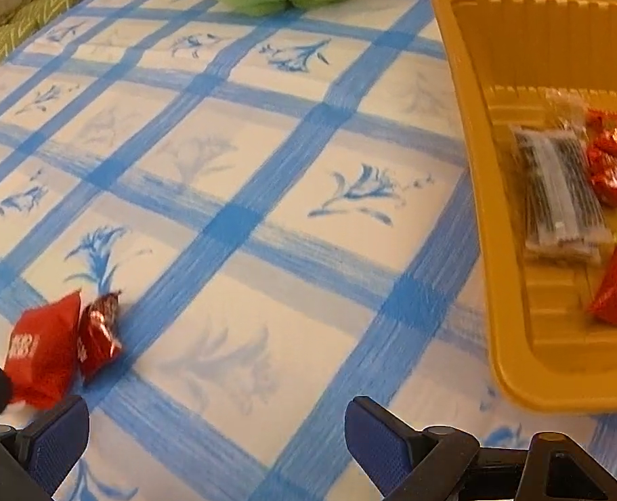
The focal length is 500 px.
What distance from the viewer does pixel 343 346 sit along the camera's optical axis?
231mm

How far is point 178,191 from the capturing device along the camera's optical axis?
317mm

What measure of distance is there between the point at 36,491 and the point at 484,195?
0.581ft

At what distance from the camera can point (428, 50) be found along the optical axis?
1.235ft

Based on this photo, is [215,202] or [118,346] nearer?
[118,346]

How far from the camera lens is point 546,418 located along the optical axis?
192mm

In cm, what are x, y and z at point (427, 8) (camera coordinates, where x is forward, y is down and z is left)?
(42.6, -22.3, -11.8)

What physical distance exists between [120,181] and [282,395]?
0.20 m

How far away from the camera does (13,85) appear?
48.9 cm

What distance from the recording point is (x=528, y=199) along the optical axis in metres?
0.24

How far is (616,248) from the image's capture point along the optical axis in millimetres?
222

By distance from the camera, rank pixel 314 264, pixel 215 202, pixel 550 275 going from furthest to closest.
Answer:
1. pixel 215 202
2. pixel 314 264
3. pixel 550 275

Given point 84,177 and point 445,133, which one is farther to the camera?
point 84,177

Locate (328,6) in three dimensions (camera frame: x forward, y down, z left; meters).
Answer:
(0.455, -0.237, -0.028)

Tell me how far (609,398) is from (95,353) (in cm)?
22.4

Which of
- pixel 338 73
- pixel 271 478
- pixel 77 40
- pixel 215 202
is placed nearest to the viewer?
pixel 271 478

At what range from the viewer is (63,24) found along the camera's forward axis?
57.2 cm

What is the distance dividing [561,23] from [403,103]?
0.428 feet

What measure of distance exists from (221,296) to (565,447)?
0.20 meters

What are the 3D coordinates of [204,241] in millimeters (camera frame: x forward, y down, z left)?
(286, -5, 59)

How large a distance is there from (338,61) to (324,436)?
28.8 centimetres

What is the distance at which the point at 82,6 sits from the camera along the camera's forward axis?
0.61m

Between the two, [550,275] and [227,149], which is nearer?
[550,275]
